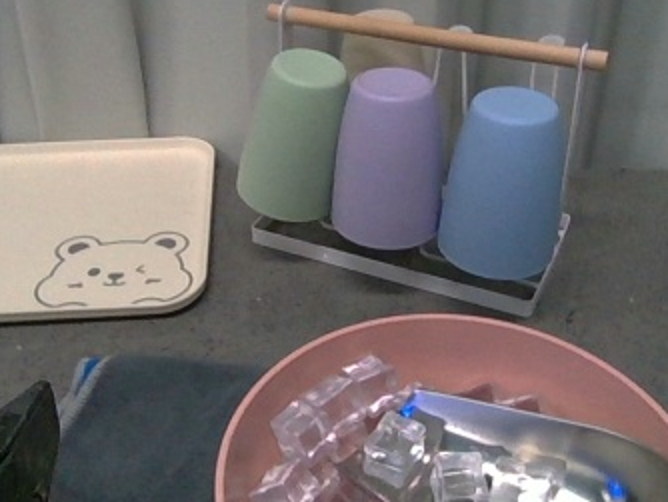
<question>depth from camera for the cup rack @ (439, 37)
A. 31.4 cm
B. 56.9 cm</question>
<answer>B</answer>
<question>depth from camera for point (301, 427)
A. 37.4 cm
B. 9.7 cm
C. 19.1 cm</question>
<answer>A</answer>
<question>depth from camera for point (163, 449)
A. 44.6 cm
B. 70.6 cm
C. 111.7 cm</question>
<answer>A</answer>
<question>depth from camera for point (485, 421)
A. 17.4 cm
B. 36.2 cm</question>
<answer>B</answer>
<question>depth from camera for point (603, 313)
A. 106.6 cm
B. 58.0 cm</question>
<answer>B</answer>
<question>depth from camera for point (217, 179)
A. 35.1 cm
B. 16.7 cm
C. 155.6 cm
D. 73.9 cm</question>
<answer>D</answer>
